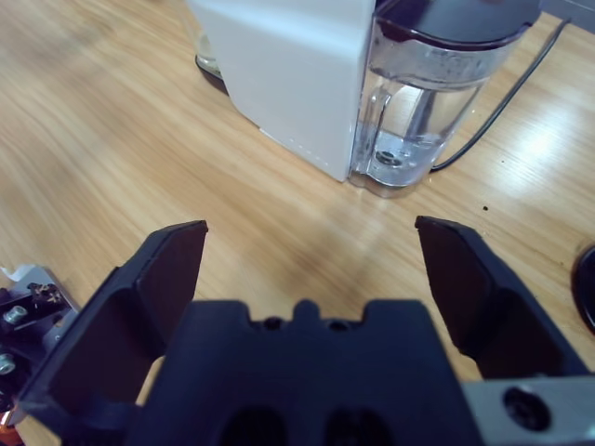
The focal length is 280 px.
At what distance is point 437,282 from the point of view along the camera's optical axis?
10.3cm

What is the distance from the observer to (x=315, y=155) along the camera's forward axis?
292 mm

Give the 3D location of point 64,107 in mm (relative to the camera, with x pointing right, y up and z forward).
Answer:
(-333, 179, 373)

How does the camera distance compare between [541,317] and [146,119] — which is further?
[146,119]

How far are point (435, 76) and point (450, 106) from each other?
31 millimetres

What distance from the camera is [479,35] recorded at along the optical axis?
5.35 inches

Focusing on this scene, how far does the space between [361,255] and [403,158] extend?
0.097 meters

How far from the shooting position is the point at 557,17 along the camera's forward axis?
0.377m

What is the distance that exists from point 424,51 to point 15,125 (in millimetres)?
522

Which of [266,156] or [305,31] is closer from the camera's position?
[305,31]

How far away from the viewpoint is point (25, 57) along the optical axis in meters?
0.426

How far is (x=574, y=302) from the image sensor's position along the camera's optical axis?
0.797 ft

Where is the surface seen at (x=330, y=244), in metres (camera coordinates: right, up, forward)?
(0.025, -0.008, 0.277)

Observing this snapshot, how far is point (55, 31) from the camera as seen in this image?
44.4 centimetres

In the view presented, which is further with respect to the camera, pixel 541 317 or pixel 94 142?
pixel 94 142

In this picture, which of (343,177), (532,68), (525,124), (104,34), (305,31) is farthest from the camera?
(104,34)

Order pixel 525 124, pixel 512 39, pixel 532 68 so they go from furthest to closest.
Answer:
pixel 532 68 → pixel 525 124 → pixel 512 39

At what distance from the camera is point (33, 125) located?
365 mm

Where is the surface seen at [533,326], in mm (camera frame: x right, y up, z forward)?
(54, -21, 64)

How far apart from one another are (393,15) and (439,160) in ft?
0.627

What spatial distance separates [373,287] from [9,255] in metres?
0.394

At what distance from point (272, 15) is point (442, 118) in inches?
5.35

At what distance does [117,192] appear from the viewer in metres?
0.315
